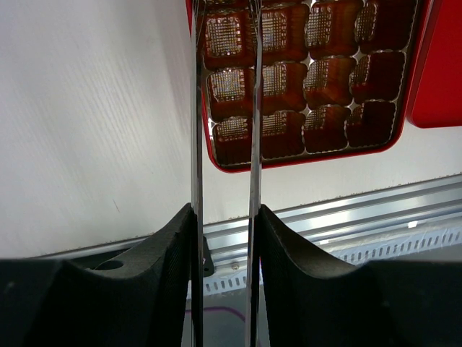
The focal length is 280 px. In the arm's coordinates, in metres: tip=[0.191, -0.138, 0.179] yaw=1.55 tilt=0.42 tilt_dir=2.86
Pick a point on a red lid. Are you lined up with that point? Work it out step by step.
Red lid: pixel (437, 108)
Where the gripper would land: (208, 119)
Gap right in the image ≈ 0.259 m
Gap up in the image ≈ 0.007 m
Image right, in the arm's axes = (cos(yaw), sin(yaw)) = (cos(1.55), sin(1.55)) = (0.021, 1.000)
Image up, in the arm's axes = (-sin(yaw), cos(yaw)) = (-1.000, 0.021)
Move = gap right × image right + gap up × image up = 0.259 × (0.021, 1.000) + 0.007 × (-1.000, 0.021) = (-0.002, 0.259) m
New position = tip + move = (0.191, -0.138) + (-0.002, 0.259) = (0.189, 0.121) m
Length of the move = √((-0.002)² + 0.259²) = 0.259 m
Lined up (within 0.02 m)? 0.259 ≥ 0.02, so no
